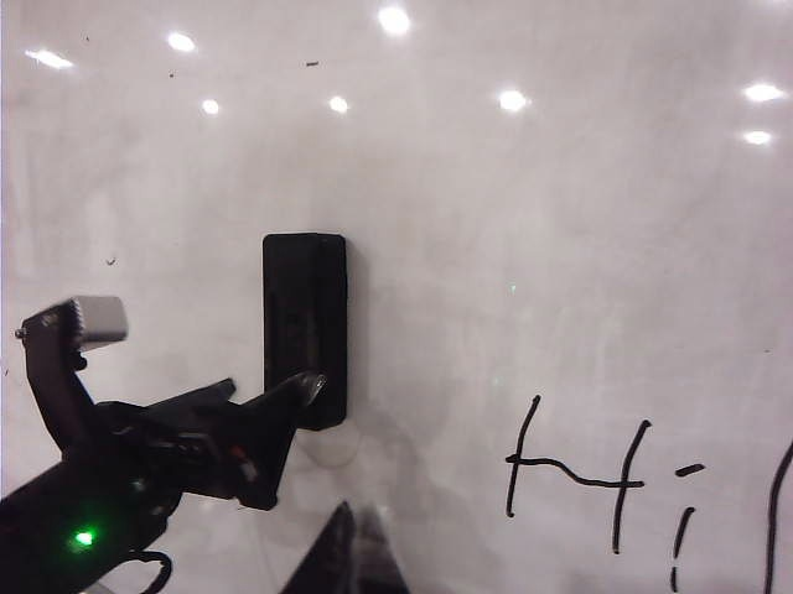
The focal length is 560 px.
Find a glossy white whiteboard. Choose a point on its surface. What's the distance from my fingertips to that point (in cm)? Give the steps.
Where the fingertips would meet: pixel (350, 514), depth ≈ 9.6 cm
Glossy white whiteboard: pixel (582, 250), depth ≈ 28.5 cm
Forward = object depth - fingertip depth = 28.5 - 9.6 = 18.9 cm
Right of the fingertips ≈ 10.0 cm
Down from the fingertips ≈ -6.0 cm
Distance = sqrt(forward^2 + right^2 + down^2) = sqrt(18.9^2 + 10.0^2 + (-6.0)^2) = 22.2 cm
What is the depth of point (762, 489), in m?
0.25
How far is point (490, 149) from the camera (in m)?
0.31
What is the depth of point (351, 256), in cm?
36.1
